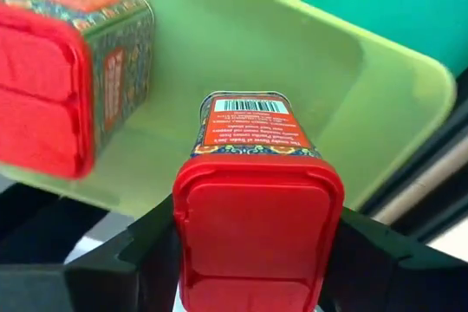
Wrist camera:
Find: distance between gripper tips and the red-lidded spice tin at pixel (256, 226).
31 mm
